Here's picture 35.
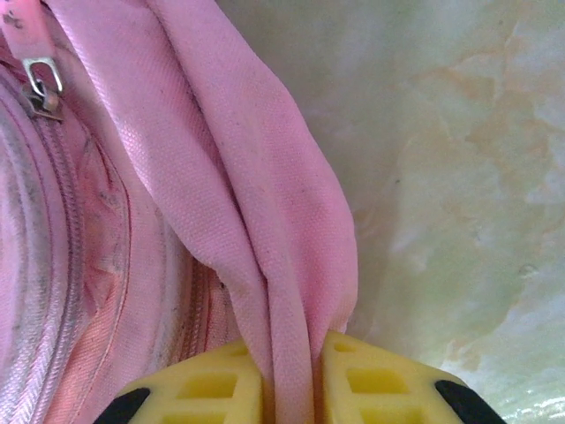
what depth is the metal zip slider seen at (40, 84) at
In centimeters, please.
approx. 9.7 cm

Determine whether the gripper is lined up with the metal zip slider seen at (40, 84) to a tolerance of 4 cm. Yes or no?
no

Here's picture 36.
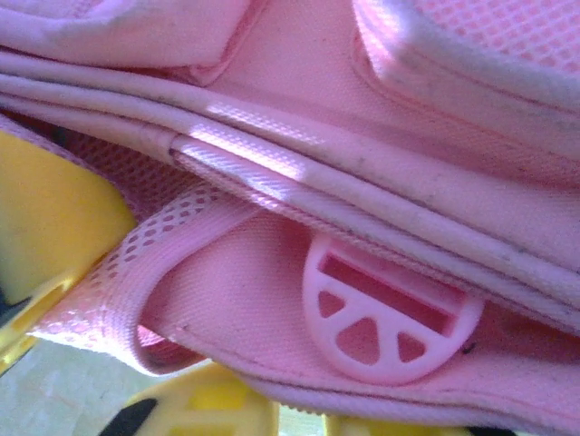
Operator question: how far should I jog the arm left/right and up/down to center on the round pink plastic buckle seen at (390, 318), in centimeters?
1.6 cm to the right and 2.9 cm up

